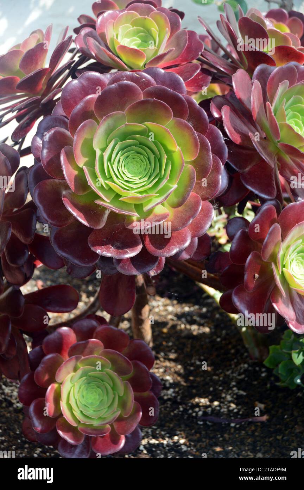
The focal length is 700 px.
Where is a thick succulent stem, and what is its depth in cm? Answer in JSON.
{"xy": [245, 331], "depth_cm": 76.7}
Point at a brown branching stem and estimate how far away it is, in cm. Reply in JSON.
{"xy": [141, 312], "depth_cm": 71.6}
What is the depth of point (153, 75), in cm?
51.9
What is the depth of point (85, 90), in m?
0.52
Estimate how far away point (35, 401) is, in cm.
56.4
